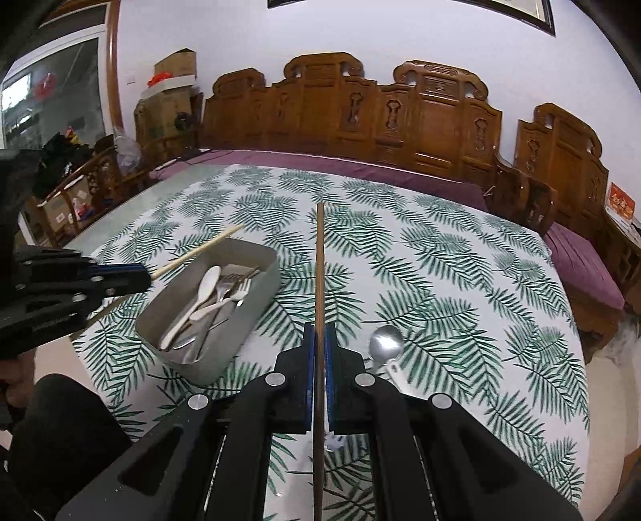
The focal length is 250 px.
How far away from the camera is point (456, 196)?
94.2cm

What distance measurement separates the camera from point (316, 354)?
0.351 ft

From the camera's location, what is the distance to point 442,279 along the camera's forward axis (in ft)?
1.25

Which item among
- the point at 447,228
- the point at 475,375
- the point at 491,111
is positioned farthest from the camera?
the point at 491,111

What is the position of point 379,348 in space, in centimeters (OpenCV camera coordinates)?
(6.9, 9.0, 26.9)

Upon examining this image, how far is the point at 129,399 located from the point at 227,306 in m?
0.20

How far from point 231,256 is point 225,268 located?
26mm

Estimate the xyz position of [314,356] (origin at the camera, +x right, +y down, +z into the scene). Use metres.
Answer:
(-0.002, 0.035, 0.096)

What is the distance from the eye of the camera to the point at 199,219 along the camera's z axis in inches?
21.44

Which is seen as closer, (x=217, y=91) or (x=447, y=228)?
(x=447, y=228)

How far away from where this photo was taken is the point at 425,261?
0.42m

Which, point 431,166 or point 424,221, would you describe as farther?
point 431,166

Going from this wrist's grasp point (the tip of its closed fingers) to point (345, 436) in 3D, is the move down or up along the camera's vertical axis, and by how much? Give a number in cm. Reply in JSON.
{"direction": "down", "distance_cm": 13.0}

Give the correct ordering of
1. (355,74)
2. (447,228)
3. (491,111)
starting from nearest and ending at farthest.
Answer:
(447,228)
(491,111)
(355,74)

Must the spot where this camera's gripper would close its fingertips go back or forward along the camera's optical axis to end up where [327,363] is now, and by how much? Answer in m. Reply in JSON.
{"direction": "back", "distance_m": 0.038}

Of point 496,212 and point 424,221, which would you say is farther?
point 496,212

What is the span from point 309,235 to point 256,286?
20.9cm

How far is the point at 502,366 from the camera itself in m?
0.25

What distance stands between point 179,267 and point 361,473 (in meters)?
0.43

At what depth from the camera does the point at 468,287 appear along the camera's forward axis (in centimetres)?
36.5

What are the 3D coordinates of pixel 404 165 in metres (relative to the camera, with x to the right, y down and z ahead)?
(0.460, -0.562, 1.187)

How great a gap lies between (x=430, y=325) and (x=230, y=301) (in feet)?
0.93

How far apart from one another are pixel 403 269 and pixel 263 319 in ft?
0.79

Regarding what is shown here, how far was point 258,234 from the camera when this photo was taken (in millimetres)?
482

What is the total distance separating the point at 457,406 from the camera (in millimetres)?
61

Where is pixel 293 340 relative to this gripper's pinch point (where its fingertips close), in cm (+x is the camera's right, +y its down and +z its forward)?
(-3.4, 5.0, 16.8)

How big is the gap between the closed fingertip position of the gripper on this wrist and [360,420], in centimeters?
6.4
